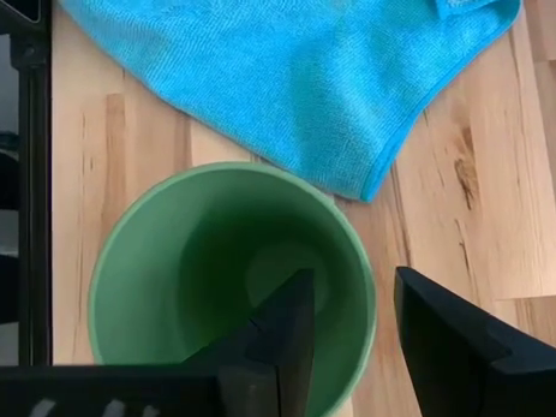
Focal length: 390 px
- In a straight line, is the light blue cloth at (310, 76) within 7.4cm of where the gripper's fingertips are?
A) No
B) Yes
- A
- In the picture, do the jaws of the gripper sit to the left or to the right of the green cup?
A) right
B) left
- A
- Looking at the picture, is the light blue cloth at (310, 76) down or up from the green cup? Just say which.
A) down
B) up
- B
